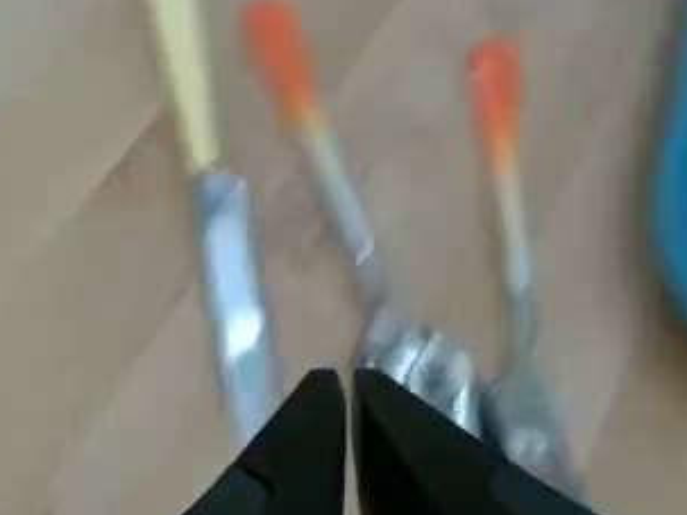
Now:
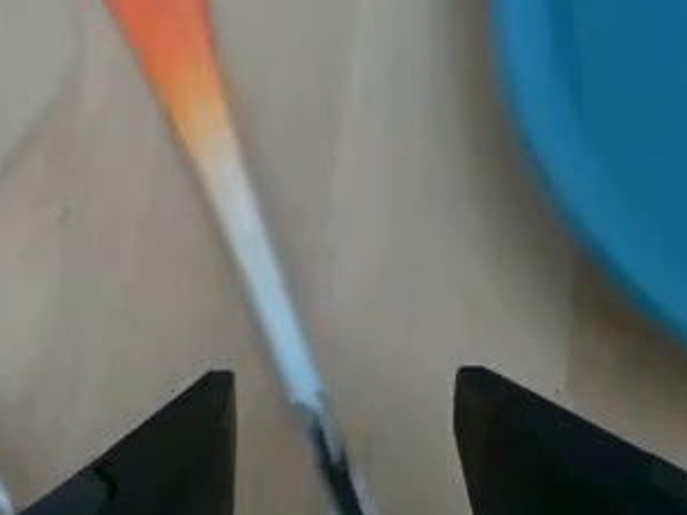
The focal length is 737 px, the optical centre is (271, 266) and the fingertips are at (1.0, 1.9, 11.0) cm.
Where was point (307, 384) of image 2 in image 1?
[522, 279]
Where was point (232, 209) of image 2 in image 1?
[506, 198]
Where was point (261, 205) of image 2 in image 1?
[522, 199]
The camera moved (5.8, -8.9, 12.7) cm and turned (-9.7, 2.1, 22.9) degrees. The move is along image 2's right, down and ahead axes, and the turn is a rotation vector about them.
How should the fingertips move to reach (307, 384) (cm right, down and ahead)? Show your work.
Match in image 1: (522, 279)
Lens distortion: small
Corrected for the turn = (522, 279) rotated by (9.7, -2.1, -22.9) degrees = (458, 62)
Disparity in y = 62 - 384 = -322 px
Pixels from centre = 62 - 266 = -204 px
Depth = (focal length * move down - pixels from centre * move ahead) / disparity = (737 * (-8.9) - (-204) * 12.7) / (-322) = (-6559.3 - (-2590.8)) / (-322) = -3968.5 / (-322) = 12.3 cm
Right of the camera = (x - centre x) * depth / focal length = (307 - 271) * 12.3 / 737 = 0.6 cm
Down from the camera = (y - centre y) * depth / focal length = (384 - 266) * 12.3 / 737 = 2.0 cm
From the fingertips = (right, down, depth) - fingertips = (0.6, 2.0, 12.3) - (1.0, 1.9, 11.0) = (-0.4, 0.1, 1.3) cm
Between the fingers? maybe
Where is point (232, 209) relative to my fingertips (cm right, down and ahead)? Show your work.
Match in image 1: (506, 198)
Lens distortion: small
Corrected for the turn = (506, 198) rotated by (9.7, -2.1, -22.9) degrees = (415, -11)
Disparity in y = -11 - 209 = -220 px
Pixels from centre = -11 - 266 = -277 px
Depth = (focal length * move down - pixels from centre * move ahead) / disparity = (737 * (-8.9) - (-277) * 12.7) / (-220) = (-6559.3 - (-3517.9)) / (-220) = -3041.4 / (-220) = 13.8 cm
Right of the camera = (x - centre x) * depth / focal length = (232 - 271) * 13.8 / 737 = -0.7 cm
Down from the camera = (y - centre y) * depth / focal length = (209 - 266) * 13.8 / 737 = -1.1 cm
From the fingertips = (right, down, depth) - fingertips = (-0.7, -1.1, 13.8) - (1.0, 1.9, 11.0) = (-1.7, -3.0, 2.8) cm
Between the fingers? no
